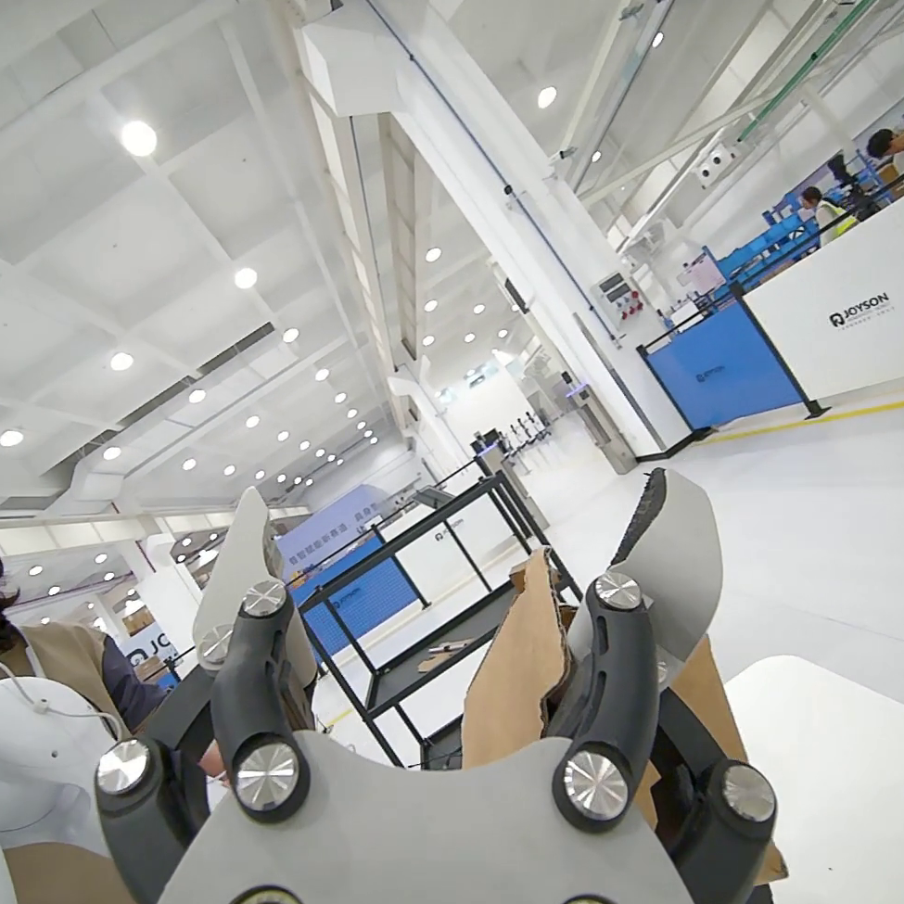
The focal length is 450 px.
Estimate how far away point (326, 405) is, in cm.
645.6
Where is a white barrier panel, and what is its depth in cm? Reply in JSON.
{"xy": [897, 306], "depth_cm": 217.7}
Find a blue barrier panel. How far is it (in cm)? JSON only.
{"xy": [721, 371], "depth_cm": 354.7}
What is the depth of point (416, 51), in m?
2.884
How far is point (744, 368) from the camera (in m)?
3.370
